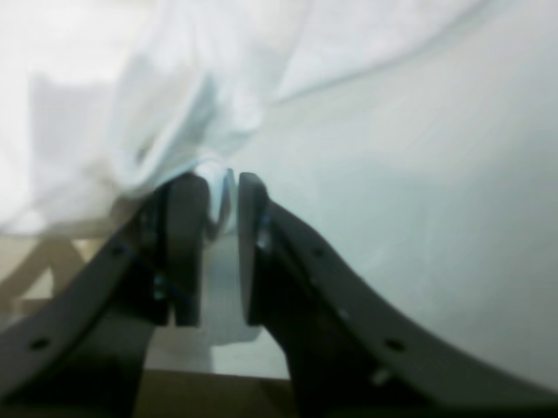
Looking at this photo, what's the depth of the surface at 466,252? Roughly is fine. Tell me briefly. 17 centimeters or so.
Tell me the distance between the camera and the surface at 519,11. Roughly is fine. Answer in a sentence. The depth is 13 centimeters.
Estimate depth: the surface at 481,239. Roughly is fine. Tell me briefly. Maybe 17 centimeters.
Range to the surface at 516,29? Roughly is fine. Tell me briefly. Looks like 13 centimeters.
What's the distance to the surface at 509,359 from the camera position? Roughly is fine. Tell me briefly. 23 centimeters or so.
